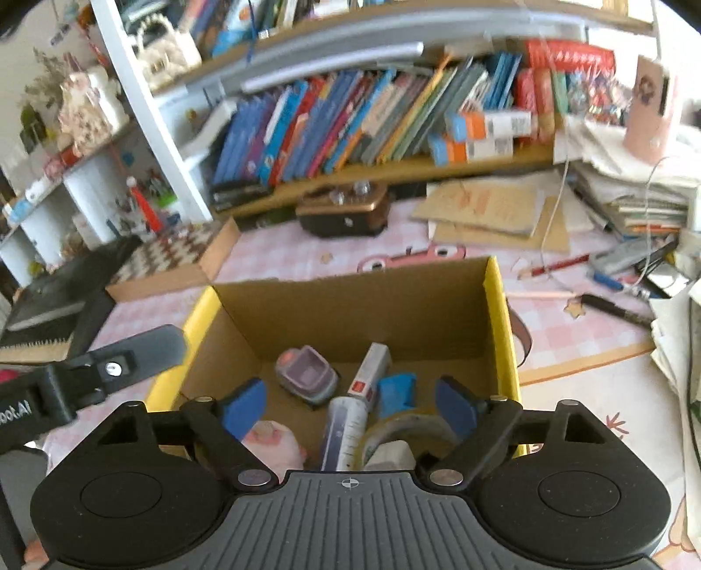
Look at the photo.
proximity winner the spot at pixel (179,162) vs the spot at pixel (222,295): spot at pixel (222,295)
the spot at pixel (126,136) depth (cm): 71
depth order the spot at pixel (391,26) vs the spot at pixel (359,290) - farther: spot at pixel (391,26)
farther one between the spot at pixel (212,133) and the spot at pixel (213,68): spot at pixel (212,133)
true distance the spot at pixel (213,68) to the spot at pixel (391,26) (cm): 31
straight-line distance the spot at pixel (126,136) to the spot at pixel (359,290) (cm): 95
